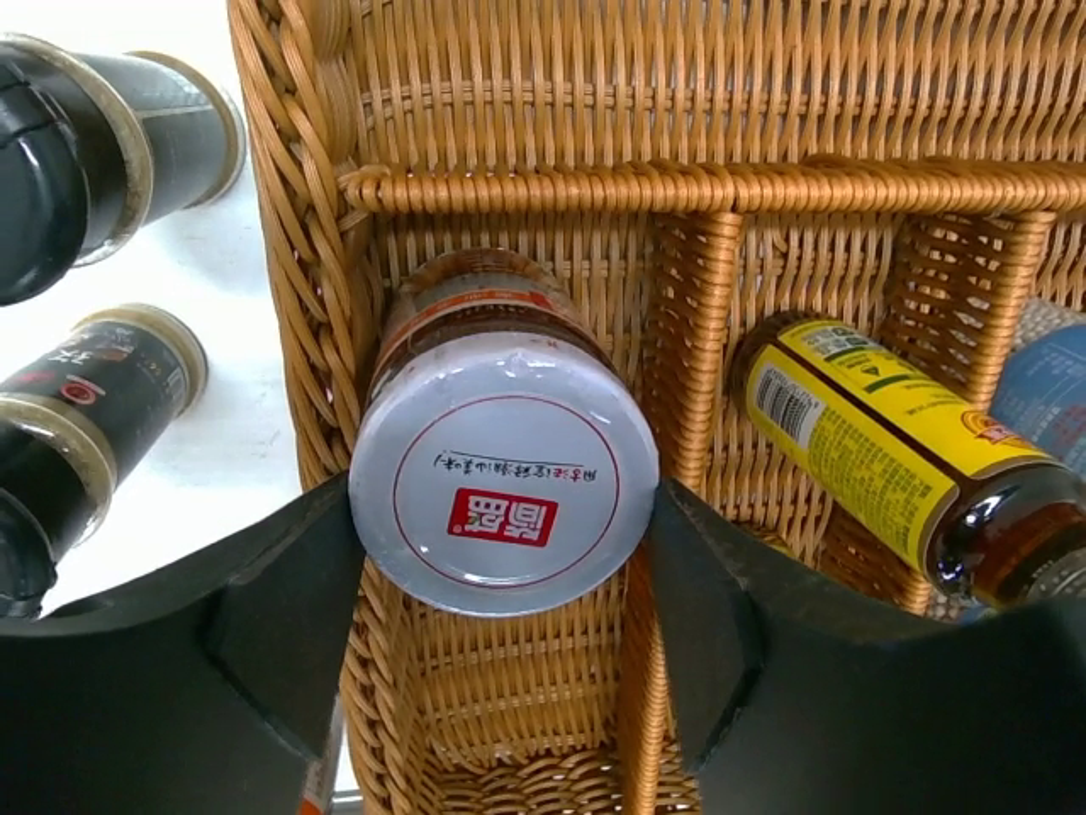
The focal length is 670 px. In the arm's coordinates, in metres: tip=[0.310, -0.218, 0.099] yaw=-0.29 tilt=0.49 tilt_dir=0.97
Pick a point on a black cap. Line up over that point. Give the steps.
Black cap: at (43, 182)
Going straight down, the gripper lands at: (506, 488)
Error right in the image ≈ -0.070 m
Error up in the image ≈ 0.067 m
Image right, in the arm's axes = (cos(yaw), sin(yaw)) = (cos(-0.29), sin(-0.29)) = (0.958, -0.286)
Image up, in the arm's axes = (-sin(yaw), cos(yaw)) = (0.286, 0.958)
Move = error right × image right + error up × image up = -0.070 × (0.958, -0.286) + 0.067 × (0.286, 0.958) = (-0.048, 0.084) m
Goal = tip + move = (0.310, -0.218) + (-0.048, 0.084) = (0.262, -0.134) m
Distance to move = √((-0.048)² + 0.084²) = 0.097 m
Lined up before the move (within 0.02 m)? 0.097 ≥ 0.02, so no
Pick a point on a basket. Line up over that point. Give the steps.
Basket: at (817, 196)
Going straight down, the gripper lands at: (506, 488)
Error right in the image ≈ 0.077 m
Error up in the image ≈ 0.060 m
Image right, in the arm's axes = (cos(yaw), sin(yaw)) = (cos(-0.29), sin(-0.29)) = (0.958, -0.286)
Image up, in the arm's axes = (-sin(yaw), cos(yaw)) = (0.286, 0.958)
Move = error right × image right + error up × image up = 0.077 × (0.958, -0.286) + 0.060 × (0.286, 0.958) = (0.091, 0.035) m
Goal = tip + move = (0.310, -0.218) + (0.091, 0.035) = (0.401, -0.183) m
Distance to move = √(0.091² + 0.035²) = 0.097 m
Lined up before the move (within 0.02 m)? 0.097 ≥ 0.02, so no
